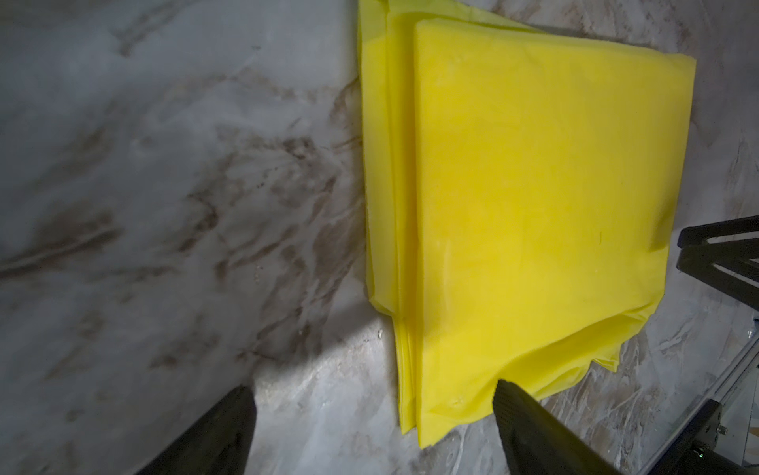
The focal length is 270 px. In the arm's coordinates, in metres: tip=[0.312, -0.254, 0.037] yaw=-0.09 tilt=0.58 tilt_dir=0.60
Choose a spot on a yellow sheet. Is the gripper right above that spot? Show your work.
Yellow sheet: pixel (552, 121)
Going straight down, the gripper lands at: (352, 363)
Offset right in the picture ≈ 0.092 m
Offset up in the picture ≈ 0.100 m
Picture right, in the arm's axes = (cos(yaw), sin(yaw)) = (cos(-0.09), sin(-0.09)) = (0.996, -0.090)
Picture up, in the arm's axes = (-sin(yaw), cos(yaw)) = (0.090, 0.996)
Move = offset right × picture right + offset up × picture up = 0.092 × (0.996, -0.090) + 0.100 × (0.090, 0.996) = (0.101, 0.091) m
Goal = tip + move = (0.312, -0.254) + (0.101, 0.091) = (0.413, -0.163) m
Distance to move = √(0.101² + 0.091²) = 0.136 m
Lined up (within 0.02 m)? 0.136 ≥ 0.02, so no
